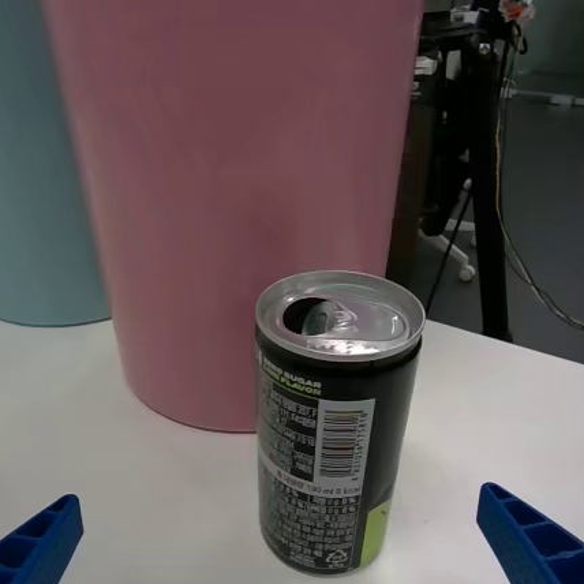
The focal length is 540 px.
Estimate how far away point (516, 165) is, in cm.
380.1
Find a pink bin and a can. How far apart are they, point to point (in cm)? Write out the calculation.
Pink bin: at (220, 111), depth ~ 17.9 cm
Can: at (336, 374), depth ~ 14.8 cm
Offset across the image ~ 9.4 cm
Depth offset = 17.9 - 14.8 = 3.1 cm
Total distance = sqrt(offset across the image**2 + depth offset**2) = sqrt(9.4**2 + 3.1**2) = 9.9 cm
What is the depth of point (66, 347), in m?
0.331
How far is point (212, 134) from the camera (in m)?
0.183
